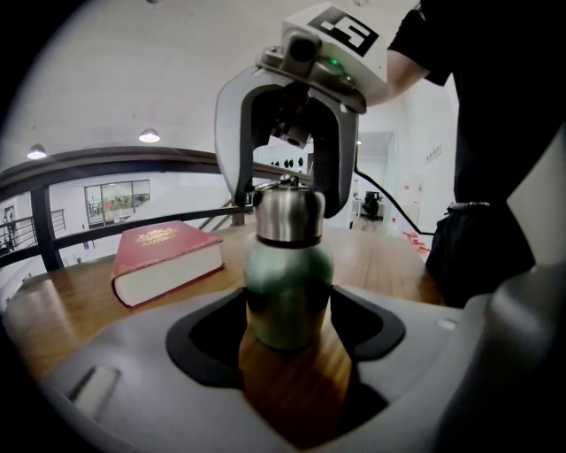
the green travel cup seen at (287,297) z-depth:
8.7 centimetres.
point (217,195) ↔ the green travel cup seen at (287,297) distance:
223.3 centimetres.
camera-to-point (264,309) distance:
9.5 centimetres.
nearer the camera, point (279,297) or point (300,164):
Point (279,297).
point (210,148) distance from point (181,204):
165.3 centimetres.
